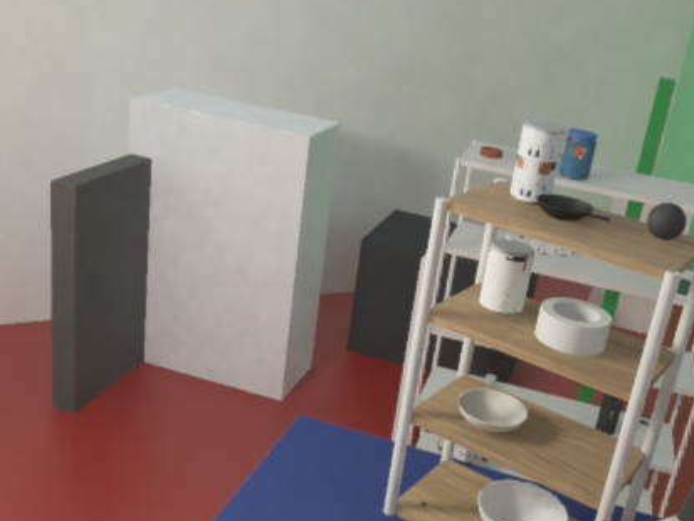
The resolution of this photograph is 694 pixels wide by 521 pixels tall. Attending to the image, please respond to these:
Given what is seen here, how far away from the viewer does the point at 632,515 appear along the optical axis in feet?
4.757

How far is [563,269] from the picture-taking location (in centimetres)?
231.5

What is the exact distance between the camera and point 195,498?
283.8 centimetres

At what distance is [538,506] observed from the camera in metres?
1.509

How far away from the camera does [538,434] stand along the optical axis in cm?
142.6

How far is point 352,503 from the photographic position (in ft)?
5.011

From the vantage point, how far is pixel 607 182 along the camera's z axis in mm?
2252

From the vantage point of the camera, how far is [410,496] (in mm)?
1540

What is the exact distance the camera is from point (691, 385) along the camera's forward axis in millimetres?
2308
